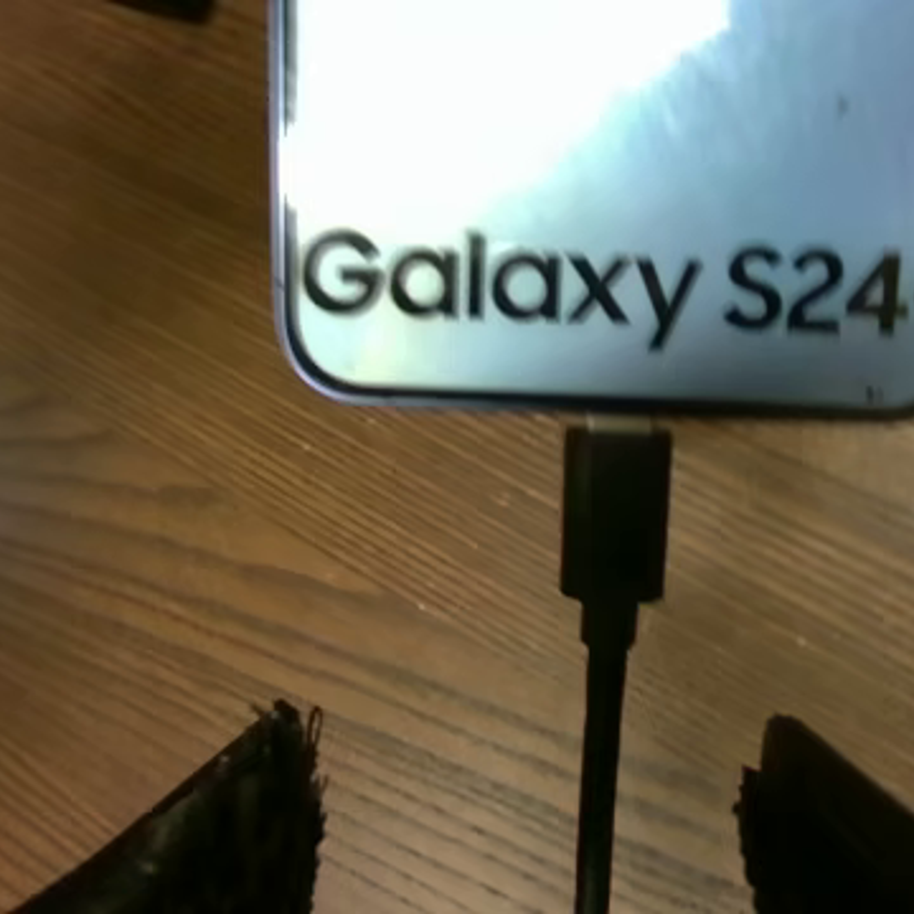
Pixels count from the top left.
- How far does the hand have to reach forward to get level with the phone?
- 0.6 in
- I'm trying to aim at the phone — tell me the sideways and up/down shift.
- Right by 0.3 in, up by 2.3 in
